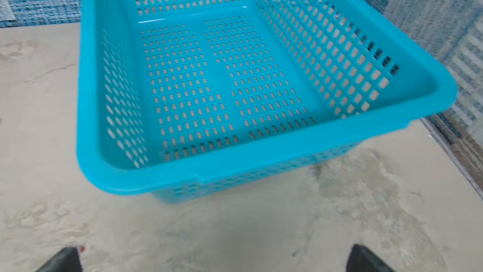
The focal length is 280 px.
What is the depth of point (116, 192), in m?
0.143
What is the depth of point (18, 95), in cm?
32.7
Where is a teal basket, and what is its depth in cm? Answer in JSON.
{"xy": [243, 68], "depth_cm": 35.9}
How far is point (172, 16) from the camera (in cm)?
42.8
